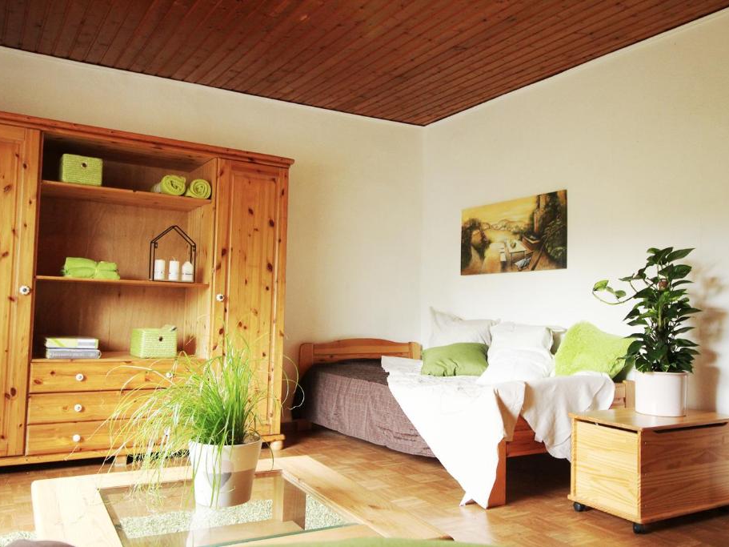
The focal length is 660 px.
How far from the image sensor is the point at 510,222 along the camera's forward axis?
15.4 feet

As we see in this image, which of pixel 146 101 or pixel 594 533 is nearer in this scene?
pixel 594 533

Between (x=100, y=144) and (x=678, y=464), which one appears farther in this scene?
(x=100, y=144)

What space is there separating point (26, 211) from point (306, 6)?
1867 millimetres

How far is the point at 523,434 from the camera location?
3314 mm

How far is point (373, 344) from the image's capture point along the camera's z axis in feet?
17.3

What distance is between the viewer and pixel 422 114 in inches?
209

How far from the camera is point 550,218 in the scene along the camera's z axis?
437 centimetres

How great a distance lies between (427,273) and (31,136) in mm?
3146

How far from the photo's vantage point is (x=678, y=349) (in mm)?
3401

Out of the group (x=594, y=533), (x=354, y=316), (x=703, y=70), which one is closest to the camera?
(x=594, y=533)

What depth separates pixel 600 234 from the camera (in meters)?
4.03

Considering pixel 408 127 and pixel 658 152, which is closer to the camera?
pixel 658 152

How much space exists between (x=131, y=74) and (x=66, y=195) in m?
0.96

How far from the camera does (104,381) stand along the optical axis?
12.4ft

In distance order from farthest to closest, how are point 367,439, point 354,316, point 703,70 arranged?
point 354,316
point 367,439
point 703,70

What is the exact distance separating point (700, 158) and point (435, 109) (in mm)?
2179

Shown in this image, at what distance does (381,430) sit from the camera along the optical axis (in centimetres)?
399

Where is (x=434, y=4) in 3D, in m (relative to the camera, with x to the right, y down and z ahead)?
(0.36, -1.37, 3.37)

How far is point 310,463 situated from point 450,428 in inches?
46.2

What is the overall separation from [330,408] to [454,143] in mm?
2324

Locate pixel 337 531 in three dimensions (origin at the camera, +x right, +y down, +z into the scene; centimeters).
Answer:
(-7, 64, 165)

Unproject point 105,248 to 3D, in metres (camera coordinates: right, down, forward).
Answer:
(-1.68, -0.16, 4.29)
